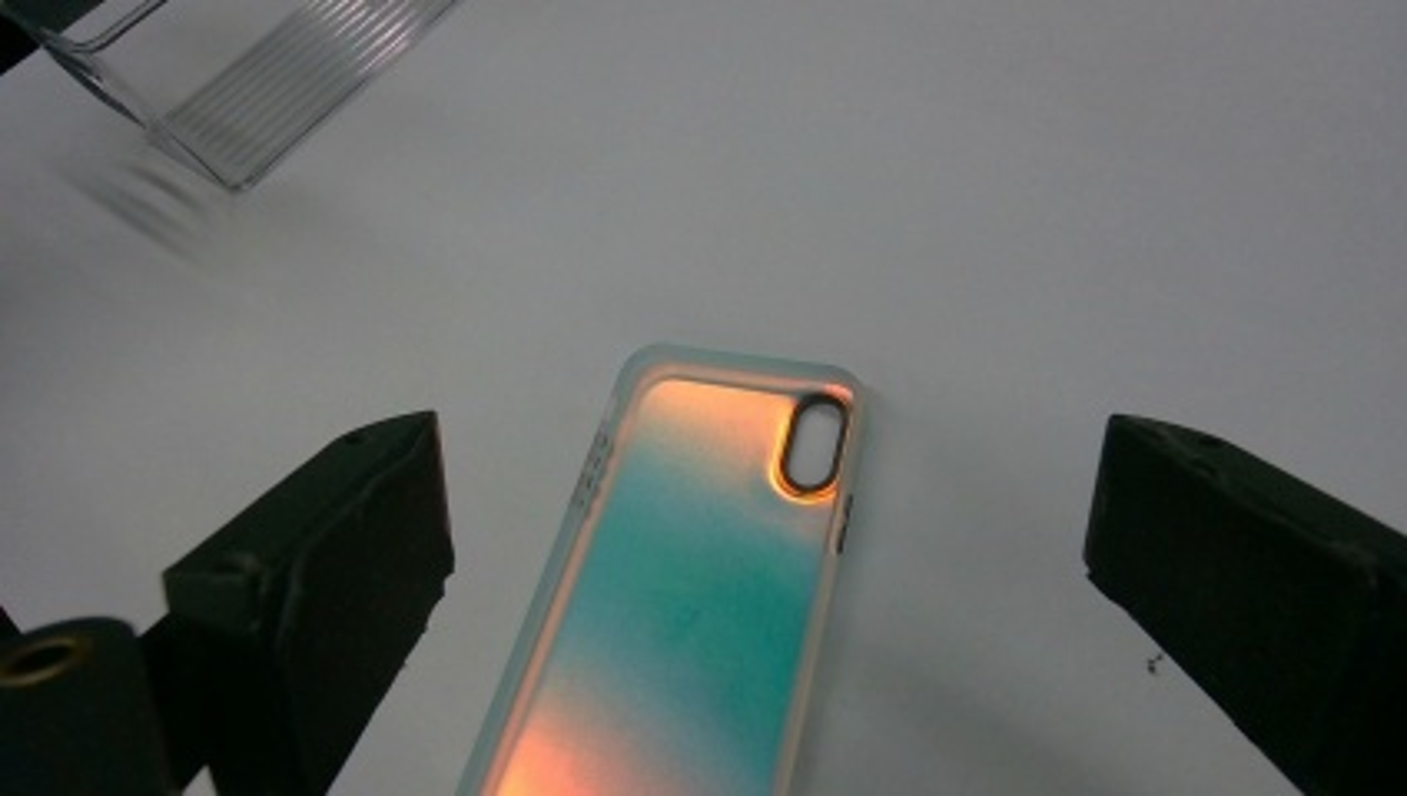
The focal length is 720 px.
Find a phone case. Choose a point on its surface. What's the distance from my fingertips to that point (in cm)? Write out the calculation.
Where the fingertips would meet: pixel (759, 439), depth ≈ 11.2 cm
Phone case: pixel (698, 598), depth ≈ 18.5 cm
Forward = object depth − fingertip depth = 18.5 − 11.2 = 7.3 cm
Right of the fingertips ≈ -1.0 cm
Down from the fingertips ≈ 4.5 cm
Straight-line distance = √(forward² + right² + down²) = √(7.3² + (-1.0)² + 4.5²) = 8.6 cm
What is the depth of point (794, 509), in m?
0.192
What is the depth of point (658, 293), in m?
0.239
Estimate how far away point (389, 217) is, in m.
0.289
